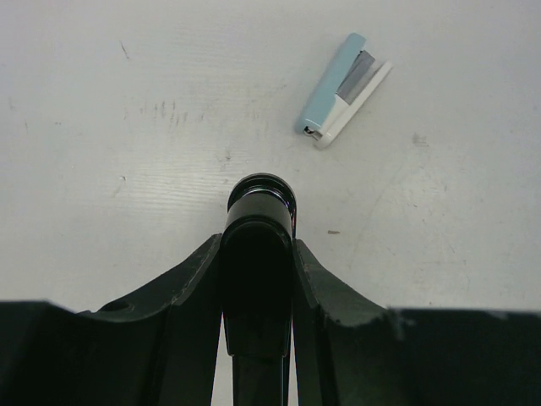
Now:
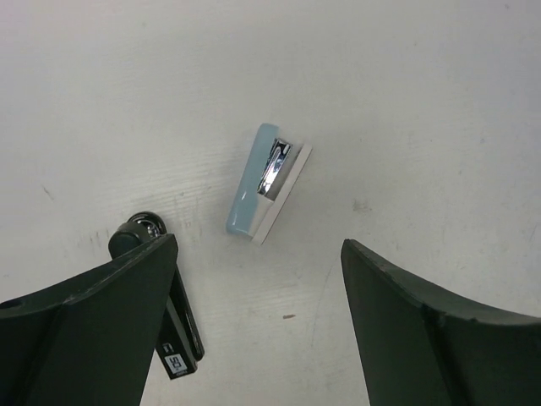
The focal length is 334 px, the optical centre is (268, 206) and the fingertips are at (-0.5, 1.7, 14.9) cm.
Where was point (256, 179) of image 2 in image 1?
[337, 80]
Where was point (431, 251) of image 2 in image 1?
[475, 199]
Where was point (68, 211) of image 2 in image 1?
[140, 76]
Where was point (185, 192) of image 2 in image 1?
[260, 85]
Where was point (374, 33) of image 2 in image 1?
out of view
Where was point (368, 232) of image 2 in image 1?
[421, 166]
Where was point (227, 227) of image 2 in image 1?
[297, 123]
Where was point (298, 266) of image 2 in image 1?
[352, 183]
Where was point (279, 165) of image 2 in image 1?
[360, 74]
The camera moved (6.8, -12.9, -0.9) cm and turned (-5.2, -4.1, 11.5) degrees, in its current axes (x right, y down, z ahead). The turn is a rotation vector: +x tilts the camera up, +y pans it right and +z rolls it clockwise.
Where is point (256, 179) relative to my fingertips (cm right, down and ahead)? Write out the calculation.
Match in image 1: (337, 80)
Lens distortion: small
Without the rotation = (337, 80) rotated by (5.2, 4.1, -11.5) degrees = (334, 27)
Disparity in y = 27 − 179 = -152 px
Pixels from centre = 27 − 206 = -179 px
Depth = (focal length × move down − pixels from centre × move ahead) / disparity = (334 × (-12.9) − (-179) × (-0.9)) / (-152) = (-4308.6 − 161.1) / (-152) = -4469.7 / (-152) = 29.4 cm
Right of the camera = (x − centre x) × depth / focal length = (256 − 268) × 29.4 / 334 = -1.1 cm
Down from the camera = (y − centre y) × depth / focal length = (179 − 206) × 29.4 / 334 = -2.4 cm
Offset = (right, down, depth) − fingertips = (-1.1, -2.4, 29.4) − (-0.5, 1.7, 14.9) = (-0.6, -4.1, 14.5) cm
Between the fingers? no
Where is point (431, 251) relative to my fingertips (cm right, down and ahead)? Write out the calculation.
Match in image 1: (475, 199)
Lens distortion: small
Without the rotation = (475, 199) rotated by (5.2, 4.1, -11.5) degrees = (503, 121)
Disparity in y = 121 − 251 = -130 px
Pixels from centre = 121 − 206 = -85 px
Depth = (focal length × move down − pixels from centre × move ahead) / disparity = (334 × (-12.9) − (-85) × (-0.9)) / (-130) = (-4308.6 − 76.5) / (-130) = -4385.1 / (-130) = 33.7 cm
Right of the camera = (x − centre x) × depth / focal length = (431 − 268) × 33.7 / 334 = 16.4 cm
Down from the camera = (y − centre y) × depth / focal length = (251 − 206) × 33.7 / 334 = 4.5 cm
Offset = (right, down, depth) − fingertips = (16.4, 4.5, 33.7) − (-0.5, 1.7, 14.9) = (16.9, 2.8, 18.8) cm
Between the fingers? no
